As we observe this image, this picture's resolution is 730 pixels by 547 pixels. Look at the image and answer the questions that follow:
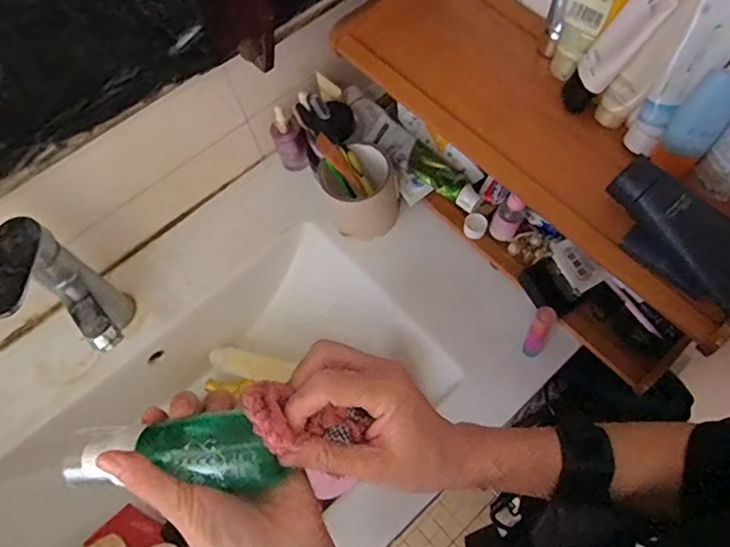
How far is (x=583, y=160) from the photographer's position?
514 mm

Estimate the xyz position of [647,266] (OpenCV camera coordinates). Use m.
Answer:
(0.244, -0.006, 0.464)

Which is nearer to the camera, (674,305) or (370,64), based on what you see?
(674,305)

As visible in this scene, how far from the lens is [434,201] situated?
68.3 cm

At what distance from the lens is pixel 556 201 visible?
0.507m

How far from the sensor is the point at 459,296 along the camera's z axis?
66.1 centimetres

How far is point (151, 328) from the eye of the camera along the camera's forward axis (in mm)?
699

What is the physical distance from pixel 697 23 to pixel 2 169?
0.609m

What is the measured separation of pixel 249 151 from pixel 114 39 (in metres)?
0.248

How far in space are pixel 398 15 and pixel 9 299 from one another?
464 mm

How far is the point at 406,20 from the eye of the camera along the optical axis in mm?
604

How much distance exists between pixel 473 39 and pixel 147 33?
0.319m

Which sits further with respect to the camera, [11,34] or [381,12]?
[381,12]

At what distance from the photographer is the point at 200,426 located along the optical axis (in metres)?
0.343

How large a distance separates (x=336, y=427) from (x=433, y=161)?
417mm

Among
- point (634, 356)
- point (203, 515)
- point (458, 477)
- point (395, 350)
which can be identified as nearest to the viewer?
point (203, 515)

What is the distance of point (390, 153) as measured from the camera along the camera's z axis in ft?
2.254

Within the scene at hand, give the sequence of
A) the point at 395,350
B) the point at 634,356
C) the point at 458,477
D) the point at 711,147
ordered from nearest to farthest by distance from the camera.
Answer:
the point at 458,477
the point at 711,147
the point at 634,356
the point at 395,350

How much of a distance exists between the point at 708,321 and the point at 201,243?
0.561m

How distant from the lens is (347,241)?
2.303 feet

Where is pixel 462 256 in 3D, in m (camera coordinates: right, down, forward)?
(0.119, -0.021, 0.669)

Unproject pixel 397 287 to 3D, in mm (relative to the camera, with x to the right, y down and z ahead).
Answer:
(41, 17, 680)
